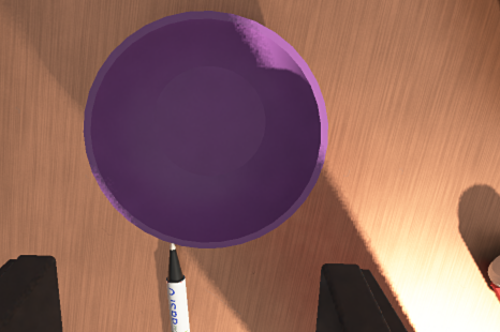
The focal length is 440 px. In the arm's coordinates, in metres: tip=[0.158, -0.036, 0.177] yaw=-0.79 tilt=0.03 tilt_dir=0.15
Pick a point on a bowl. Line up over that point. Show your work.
Bowl: at (205, 130)
Going straight down, the gripper lands at: (210, 161)
Error right in the image ≈ -0.003 m
Error up in the image ≈ 0.016 m
Image right, in the arm's axes = (cos(yaw), sin(yaw)) = (cos(-0.79), sin(-0.79)) = (0.704, -0.710)
Image up, in the arm's axes = (-sin(yaw), cos(yaw)) = (0.710, 0.704)
Move = error right × image right + error up × image up = -0.003 × (0.704, -0.710) + 0.016 × (0.710, 0.704) = (0.009, 0.013) m
New position = tip + move = (0.158, -0.036) + (0.009, 0.013) = (0.167, -0.023) m
Length of the move = √(0.009² + 0.013²) = 0.016 m
Lined up before the move (within 0.02 m)? 0.016 < 0.02, so yes
